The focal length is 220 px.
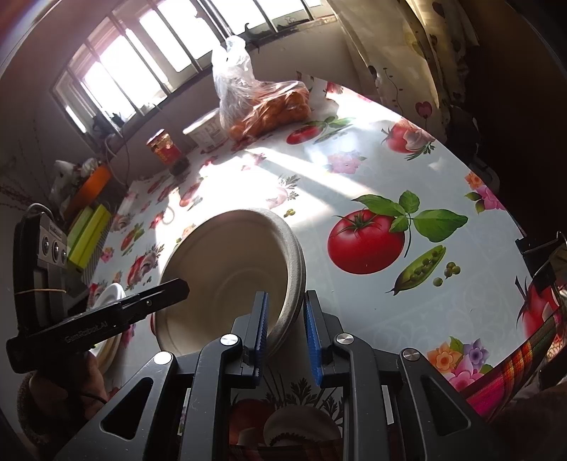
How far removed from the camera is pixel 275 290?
167 mm

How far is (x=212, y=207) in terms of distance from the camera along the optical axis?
331 mm

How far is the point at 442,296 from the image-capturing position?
0.120 m

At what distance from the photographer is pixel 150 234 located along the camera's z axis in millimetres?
400

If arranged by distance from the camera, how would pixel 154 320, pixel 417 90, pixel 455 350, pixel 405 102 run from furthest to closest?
pixel 405 102 > pixel 417 90 > pixel 154 320 > pixel 455 350

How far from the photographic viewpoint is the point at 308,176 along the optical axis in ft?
0.884

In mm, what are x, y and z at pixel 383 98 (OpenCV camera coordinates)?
(243, -343, 403)

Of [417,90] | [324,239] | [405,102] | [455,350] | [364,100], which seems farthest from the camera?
[405,102]

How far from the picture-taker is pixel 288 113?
391 millimetres

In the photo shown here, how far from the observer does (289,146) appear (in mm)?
344

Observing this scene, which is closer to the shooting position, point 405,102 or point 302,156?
point 302,156

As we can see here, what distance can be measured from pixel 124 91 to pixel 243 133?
1.972ft

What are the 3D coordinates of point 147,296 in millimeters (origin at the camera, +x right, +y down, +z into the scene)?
(-101, 42, 137)

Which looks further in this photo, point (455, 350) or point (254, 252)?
point (254, 252)

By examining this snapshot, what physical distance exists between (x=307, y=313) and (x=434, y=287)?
100 millimetres

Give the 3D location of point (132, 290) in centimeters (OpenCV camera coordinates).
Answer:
(-26.7, 8.8, 31.3)

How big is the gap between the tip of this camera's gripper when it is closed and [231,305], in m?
0.073

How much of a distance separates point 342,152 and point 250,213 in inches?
7.03

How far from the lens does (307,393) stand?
0.409 ft

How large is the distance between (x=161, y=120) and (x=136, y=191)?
279mm

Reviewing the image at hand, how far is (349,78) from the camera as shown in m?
0.571

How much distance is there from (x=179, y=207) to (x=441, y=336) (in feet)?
1.468

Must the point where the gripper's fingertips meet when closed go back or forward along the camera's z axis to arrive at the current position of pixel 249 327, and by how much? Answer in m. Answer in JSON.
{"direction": "back", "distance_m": 0.040}

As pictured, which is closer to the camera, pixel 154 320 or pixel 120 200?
pixel 154 320

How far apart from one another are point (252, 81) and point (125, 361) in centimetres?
55.2

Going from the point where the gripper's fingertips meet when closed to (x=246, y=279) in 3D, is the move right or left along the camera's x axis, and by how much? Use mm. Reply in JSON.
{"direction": "left", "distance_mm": 33}

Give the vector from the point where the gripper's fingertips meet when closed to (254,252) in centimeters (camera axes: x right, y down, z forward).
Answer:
(-2.4, -2.7, 4.9)
